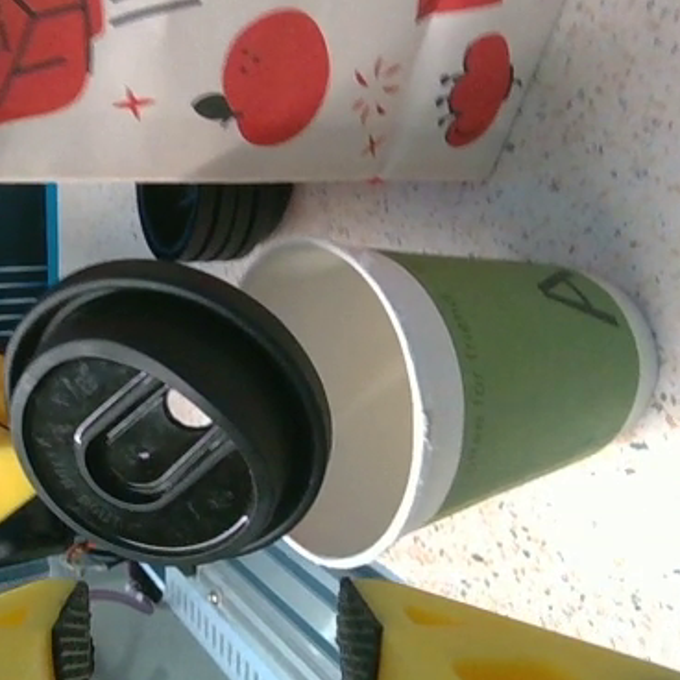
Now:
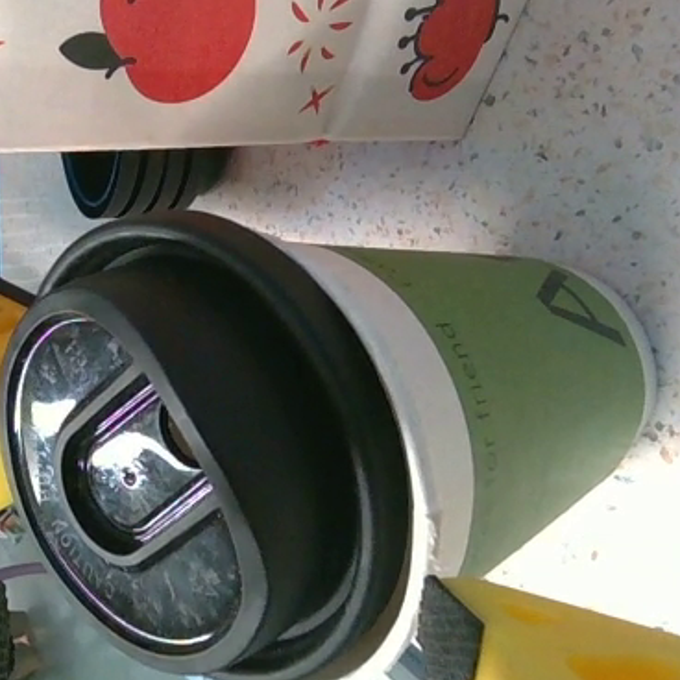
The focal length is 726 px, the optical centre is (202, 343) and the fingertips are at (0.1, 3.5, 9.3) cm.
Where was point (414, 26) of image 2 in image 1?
[447, 89]
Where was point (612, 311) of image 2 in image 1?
[610, 301]
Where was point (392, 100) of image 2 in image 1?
[432, 146]
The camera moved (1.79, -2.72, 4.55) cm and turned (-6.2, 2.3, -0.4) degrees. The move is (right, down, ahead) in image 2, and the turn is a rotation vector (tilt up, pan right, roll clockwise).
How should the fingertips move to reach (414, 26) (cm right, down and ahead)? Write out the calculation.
In image 1: (447, 89)
Lens distortion: small
With the camera's turn undone = (447, 89) rotated by (6.2, -2.3, 0.4) degrees = (427, 3)
Disparity in y = 3 − 26 = -23 px
Pixels from centre = 3 − 343 = -340 px
Depth = (focal length × move down − pixels from centre × move ahead) ÷ disparity = (726 × (-2.72) − (-340) × 4.55) ÷ (-23) = (-1974.72 − (-1547)) ÷ (-23) = -427.72 ÷ (-23) = 18.6 cm
Right of the camera = (x − centre x) × depth ÷ focal length = (414 − 202) × 18.6 ÷ 726 = 5.4 cm
Down from the camera = (y − centre y) × depth ÷ focal length = (26 − 343) × 18.6 ÷ 726 = -8.1 cm
Offset = (right, down, depth) − fingertips = (5.4, -8.1, 18.6) − (0.1, 3.5, 9.3) = (5.3, -11.6, 9.3) cm
Is that point where the fingertips would close? no
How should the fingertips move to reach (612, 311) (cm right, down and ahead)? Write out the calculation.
In image 1: (610, 301)
Lens distortion: small
With the camera's turn undone = (610, 301) rotated by (6.2, -2.3, 0.4) degrees = (578, 226)
Disparity in y = 226 − 311 = -85 px
Pixels from centre = 226 − 343 = -117 px
Depth = (focal length × move down − pixels from centre × move ahead) ÷ disparity = (726 × (-2.72) − (-117) × 4.55) ÷ (-85) = (-1974.72 − (-532.35)) ÷ (-85) = -1442.37 ÷ (-85) = 17.0 cm
Right of the camera ≈ 9.8 cm
Down from the camera ≈ -0.8 cm
Offset = (right, down, depth) − fingertips = (9.8, -0.8, 17.0) − (0.1, 3.5, 9.3) = (9.7, -4.3, 7.7) cm
Is that point where the fingertips would close? no
